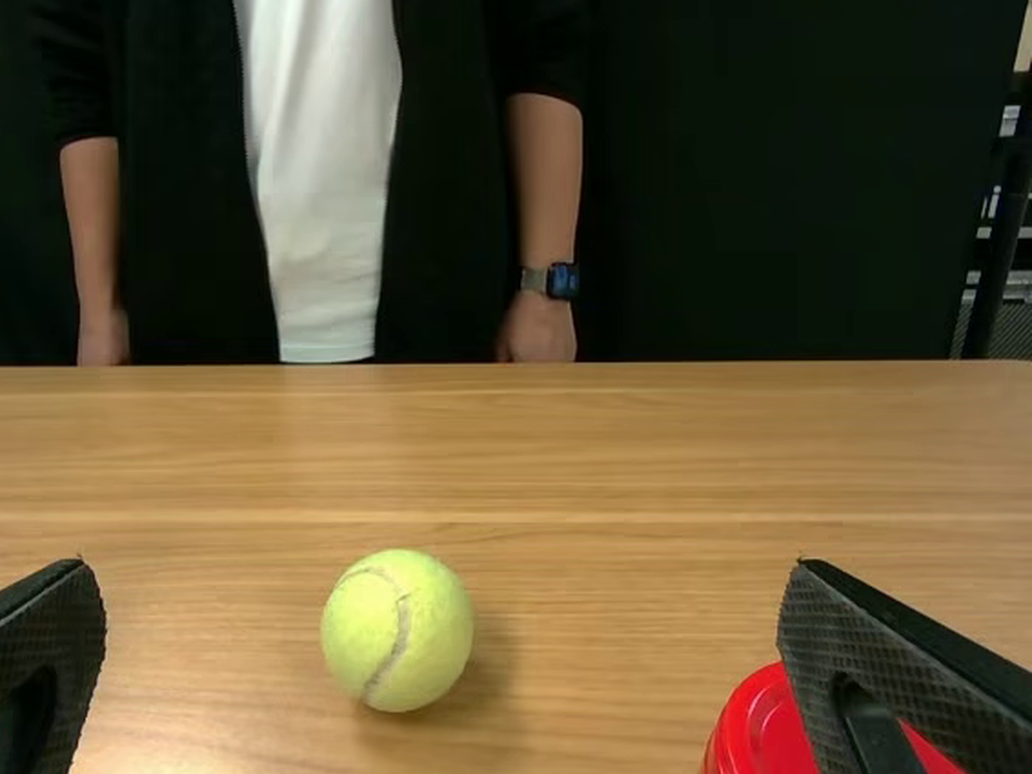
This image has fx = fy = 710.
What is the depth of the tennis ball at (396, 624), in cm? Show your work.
Physical span ≈ 6.2 cm
Edges: (396, 550), (396, 711)
Apparent span = 711 - 550 = 161 px
Depth = focal length · physical span / apparent span = 710 · 6.2 / 161 = 27.3 cm
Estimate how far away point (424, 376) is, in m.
0.630
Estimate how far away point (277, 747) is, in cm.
29.1
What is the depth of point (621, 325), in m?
0.849
